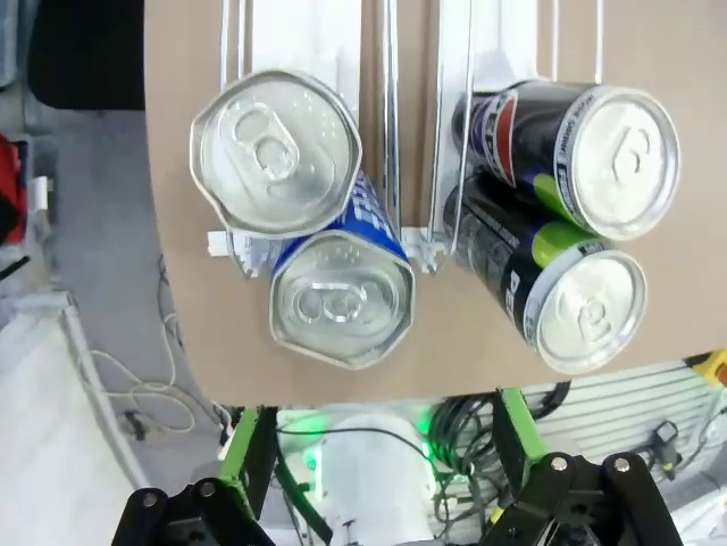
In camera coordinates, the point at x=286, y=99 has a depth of 11 cm.
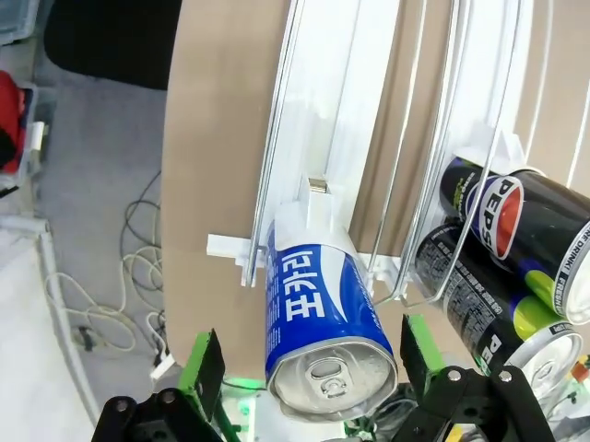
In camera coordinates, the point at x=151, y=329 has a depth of 133 cm.
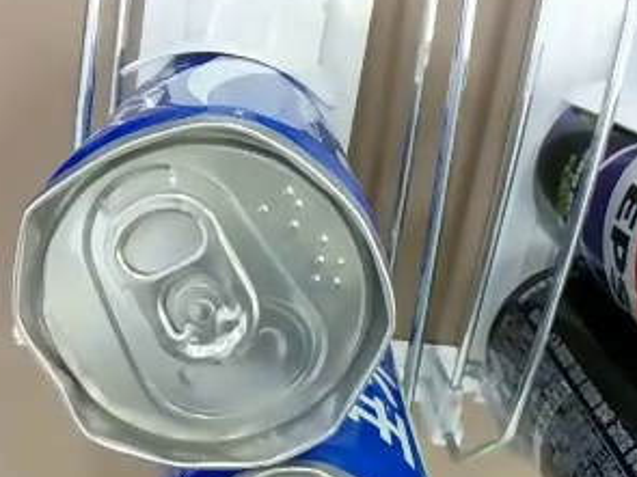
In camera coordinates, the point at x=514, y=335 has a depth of 24 cm.
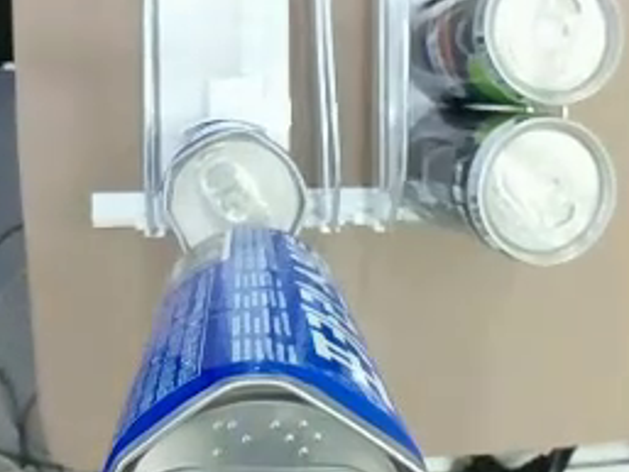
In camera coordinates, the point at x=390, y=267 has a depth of 47 cm.
